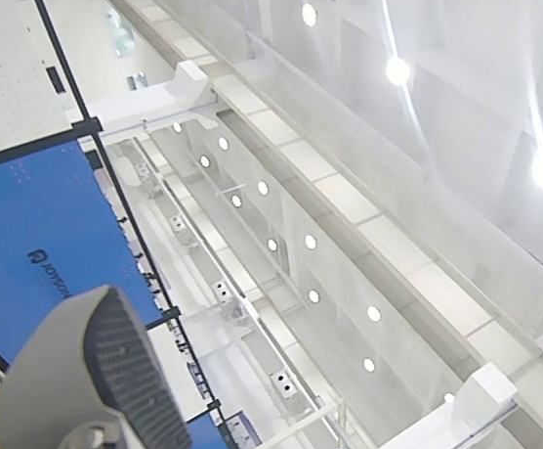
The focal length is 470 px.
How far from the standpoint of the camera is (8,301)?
270.4 centimetres

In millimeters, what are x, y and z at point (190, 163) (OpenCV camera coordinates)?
(-1519, -1147, 9762)

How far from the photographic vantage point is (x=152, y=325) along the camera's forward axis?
3265 millimetres

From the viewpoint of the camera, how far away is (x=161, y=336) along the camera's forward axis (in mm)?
3369

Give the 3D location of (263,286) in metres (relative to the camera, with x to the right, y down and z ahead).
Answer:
(-0.144, 1.102, 8.538)

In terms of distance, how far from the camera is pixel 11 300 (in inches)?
106.63

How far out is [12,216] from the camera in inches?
97.23

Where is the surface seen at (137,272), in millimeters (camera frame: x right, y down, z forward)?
(-796, 292, 2967)

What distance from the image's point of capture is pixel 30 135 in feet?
7.619

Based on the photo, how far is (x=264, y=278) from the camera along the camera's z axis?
860.1 centimetres

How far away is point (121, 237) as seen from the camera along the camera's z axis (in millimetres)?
2791

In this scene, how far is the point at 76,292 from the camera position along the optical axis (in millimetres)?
2859
